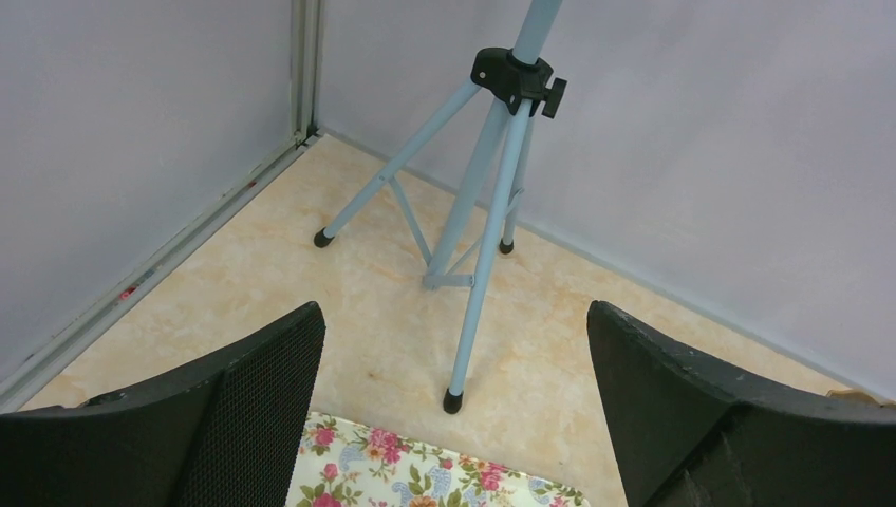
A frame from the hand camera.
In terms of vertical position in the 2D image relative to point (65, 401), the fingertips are further up.
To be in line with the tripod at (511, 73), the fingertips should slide 1.6 inches to the right.
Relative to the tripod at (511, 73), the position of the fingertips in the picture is lower.
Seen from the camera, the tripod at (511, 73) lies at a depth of 12.8 inches.
